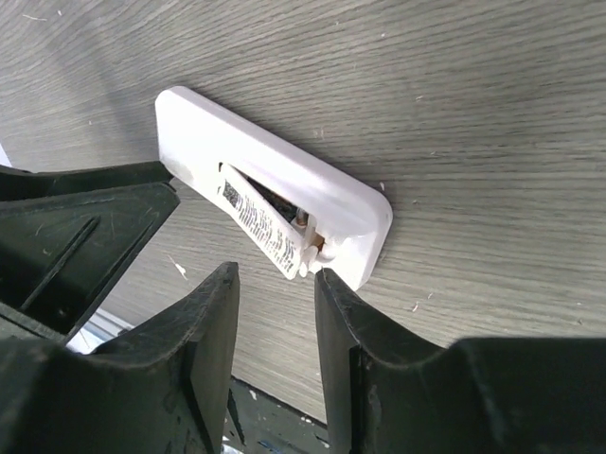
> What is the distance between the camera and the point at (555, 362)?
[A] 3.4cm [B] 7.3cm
A
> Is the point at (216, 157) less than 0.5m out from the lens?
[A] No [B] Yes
B
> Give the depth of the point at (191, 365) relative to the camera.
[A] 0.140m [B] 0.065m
B
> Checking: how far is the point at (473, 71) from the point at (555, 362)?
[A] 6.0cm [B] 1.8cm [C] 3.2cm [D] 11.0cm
D
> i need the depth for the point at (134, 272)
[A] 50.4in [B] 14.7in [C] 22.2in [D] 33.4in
B
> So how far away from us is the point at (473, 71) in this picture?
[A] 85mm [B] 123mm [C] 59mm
B
